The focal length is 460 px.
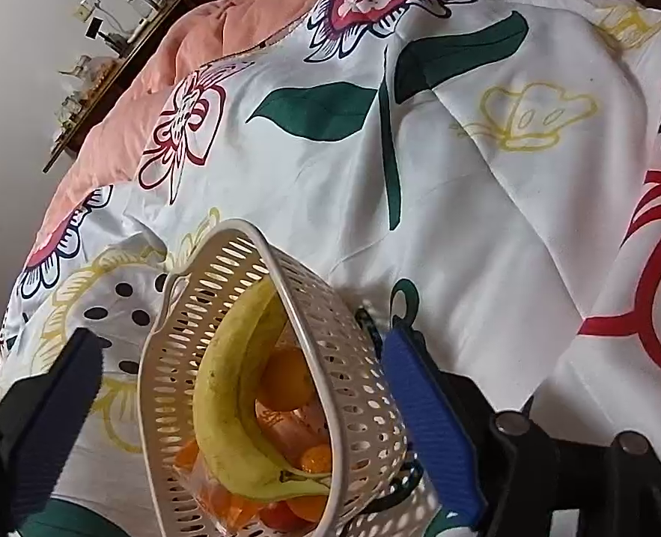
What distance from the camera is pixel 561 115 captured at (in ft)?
0.73

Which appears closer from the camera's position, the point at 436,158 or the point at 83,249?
the point at 436,158

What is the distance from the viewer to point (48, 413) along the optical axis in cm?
8.1

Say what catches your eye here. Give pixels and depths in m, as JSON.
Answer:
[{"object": "basket", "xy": [359, 391], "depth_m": 0.164}, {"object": "banana", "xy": [228, 406], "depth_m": 0.213}]

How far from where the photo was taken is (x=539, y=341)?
0.16m

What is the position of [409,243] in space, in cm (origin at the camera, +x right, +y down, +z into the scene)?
(4.0, -1.2, 22.8)

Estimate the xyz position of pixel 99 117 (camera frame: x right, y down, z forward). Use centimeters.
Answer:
(-131.2, -85.8, 229.6)

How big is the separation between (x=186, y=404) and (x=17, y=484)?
23.3 centimetres

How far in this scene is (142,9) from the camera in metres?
2.07

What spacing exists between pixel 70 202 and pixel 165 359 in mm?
986

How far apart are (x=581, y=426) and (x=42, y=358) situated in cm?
36.6

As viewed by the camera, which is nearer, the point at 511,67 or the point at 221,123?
the point at 511,67

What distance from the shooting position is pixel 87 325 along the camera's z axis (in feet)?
1.11

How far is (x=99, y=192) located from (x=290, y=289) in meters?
0.51

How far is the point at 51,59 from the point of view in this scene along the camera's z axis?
226.4cm

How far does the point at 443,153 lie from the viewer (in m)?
0.25

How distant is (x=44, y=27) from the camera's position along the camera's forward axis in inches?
83.48
